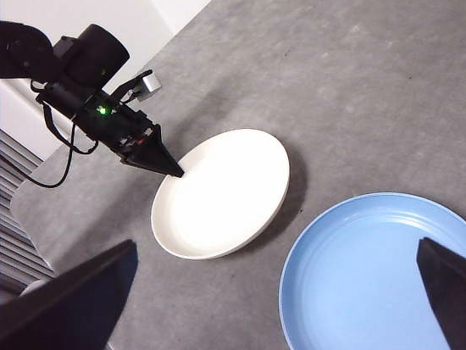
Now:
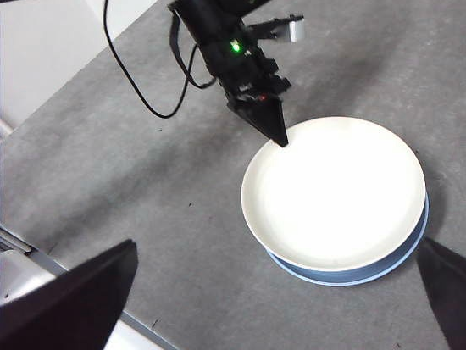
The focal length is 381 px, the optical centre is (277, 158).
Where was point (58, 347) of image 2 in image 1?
on the gripper
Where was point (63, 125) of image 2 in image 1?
hidden
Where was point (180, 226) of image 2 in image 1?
[199, 281]
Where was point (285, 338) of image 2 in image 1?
out of view
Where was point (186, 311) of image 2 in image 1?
out of view
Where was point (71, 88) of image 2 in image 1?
hidden
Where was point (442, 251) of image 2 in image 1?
on the gripper
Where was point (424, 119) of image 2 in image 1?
out of view
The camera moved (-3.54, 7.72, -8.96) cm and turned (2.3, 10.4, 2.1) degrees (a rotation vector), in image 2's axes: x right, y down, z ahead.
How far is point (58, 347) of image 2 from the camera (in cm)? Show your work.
In image 1: it moves with the camera, so can't triangulate
Estimated depth ~ 8.6 cm
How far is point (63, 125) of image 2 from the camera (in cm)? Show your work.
In image 1: hidden, so can't triangulate
Estimated depth ~ 73.1 cm
